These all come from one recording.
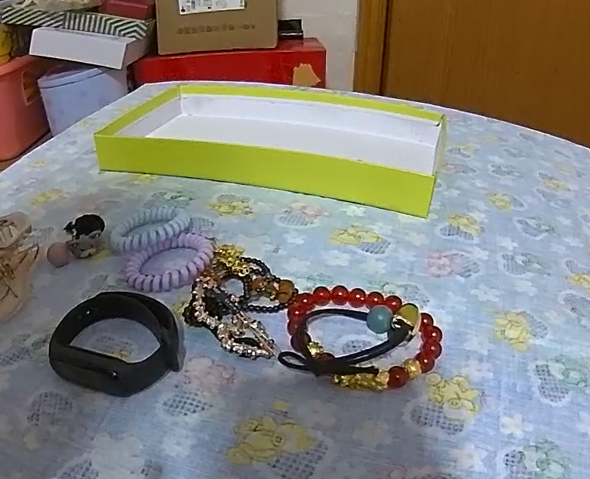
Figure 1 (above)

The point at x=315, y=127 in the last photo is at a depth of 46.4cm.
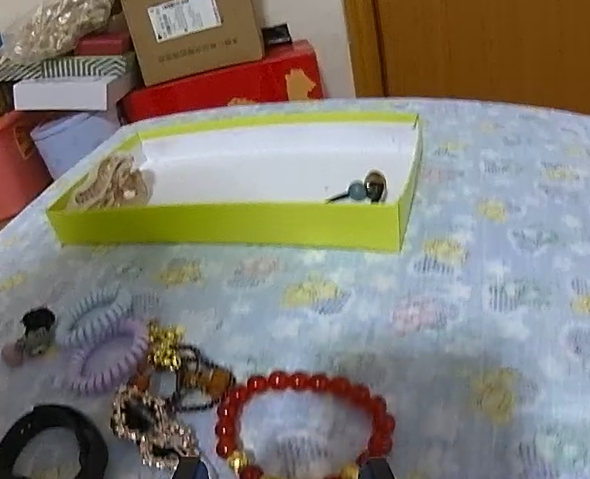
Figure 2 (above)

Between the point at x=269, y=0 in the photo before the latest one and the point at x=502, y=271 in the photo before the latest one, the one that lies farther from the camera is the point at x=269, y=0 in the photo before the latest one.
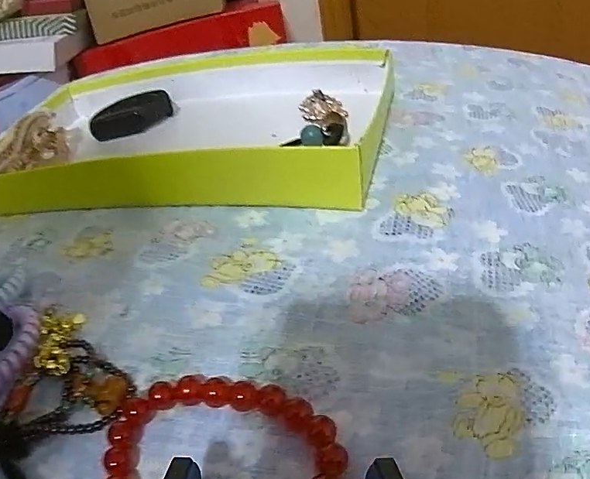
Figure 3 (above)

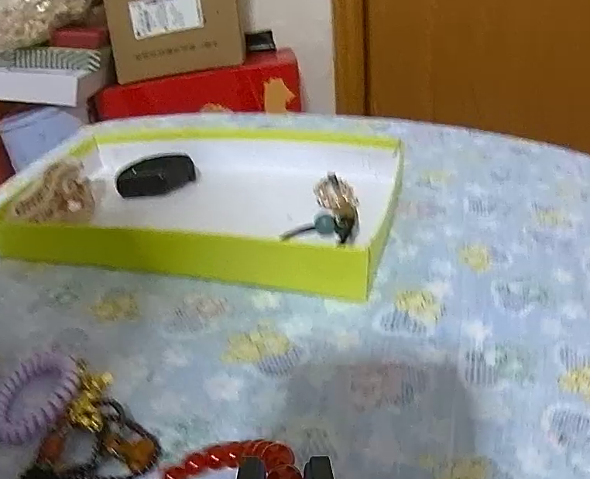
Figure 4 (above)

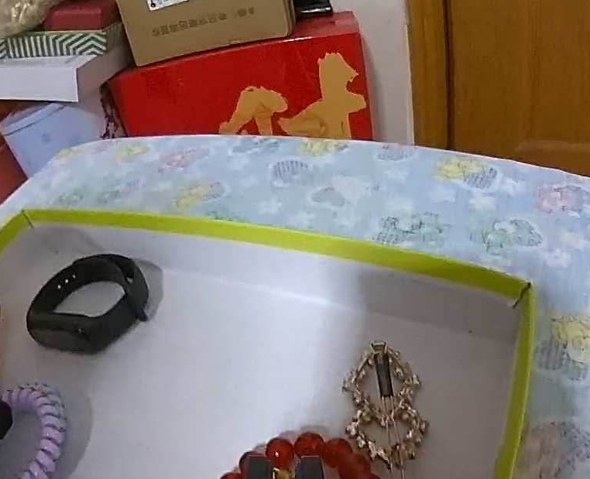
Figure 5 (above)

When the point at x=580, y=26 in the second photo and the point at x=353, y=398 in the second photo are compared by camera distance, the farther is the point at x=580, y=26 in the second photo.
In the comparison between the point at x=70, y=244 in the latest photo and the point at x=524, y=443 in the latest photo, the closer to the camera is the point at x=524, y=443 in the latest photo.
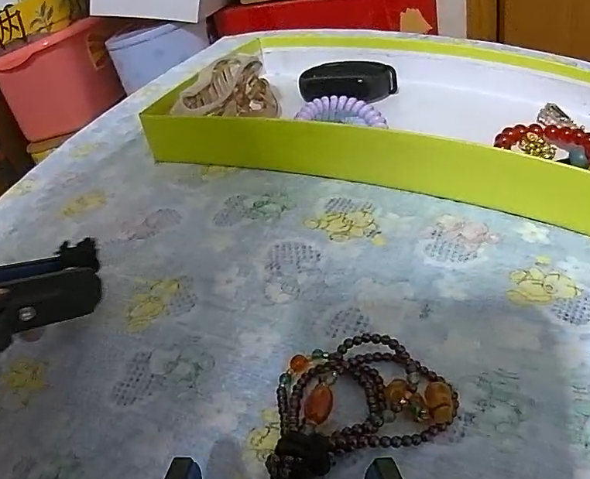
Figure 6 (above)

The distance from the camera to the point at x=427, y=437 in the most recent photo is 12.7cm.
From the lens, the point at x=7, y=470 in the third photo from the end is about 16.2cm away.
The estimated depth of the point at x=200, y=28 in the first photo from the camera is 90.8cm.
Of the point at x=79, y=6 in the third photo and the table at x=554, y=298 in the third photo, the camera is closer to the table at x=554, y=298 in the third photo.
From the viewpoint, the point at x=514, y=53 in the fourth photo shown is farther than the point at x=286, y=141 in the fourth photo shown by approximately 60.1cm.
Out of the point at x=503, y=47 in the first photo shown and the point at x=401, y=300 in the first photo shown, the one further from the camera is the point at x=503, y=47 in the first photo shown.
